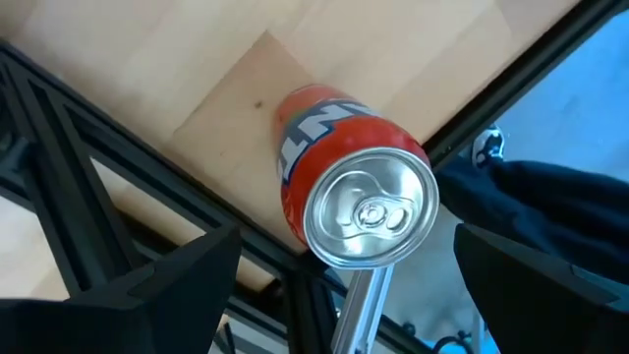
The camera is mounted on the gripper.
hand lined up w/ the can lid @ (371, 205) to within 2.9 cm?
Yep
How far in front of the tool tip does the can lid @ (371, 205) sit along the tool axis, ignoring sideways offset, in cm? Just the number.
1.5
